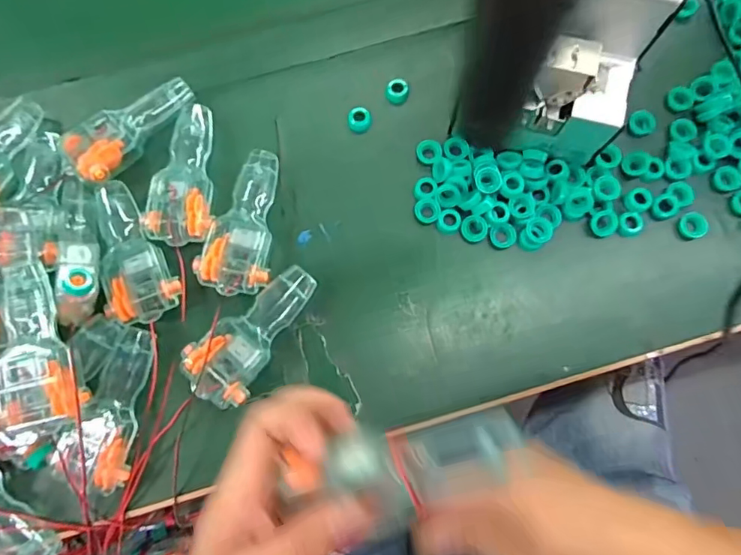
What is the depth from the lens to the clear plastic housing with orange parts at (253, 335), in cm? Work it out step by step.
Edges: (189, 383), (317, 284)
Actual span across the line of sight ≈ 13.2 cm
Span in the image = √((317 − 189)² + (383 − 284)²) = 162 px
Focal length ≈ 500 px
Distance from the camera = focal length × actual span / span in the image = 500 × 13.2 / 162 = 40.7 cm
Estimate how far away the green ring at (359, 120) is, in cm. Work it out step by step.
Edges: (359, 106), (359, 134)
Actual span across the line of sight ≈ 2.5 cm
Span in the image = 134 − 106 = 28 px
Distance from the camera = focal length × actual span / span in the image = 500 × 2.5 / 28 = 44.6 cm
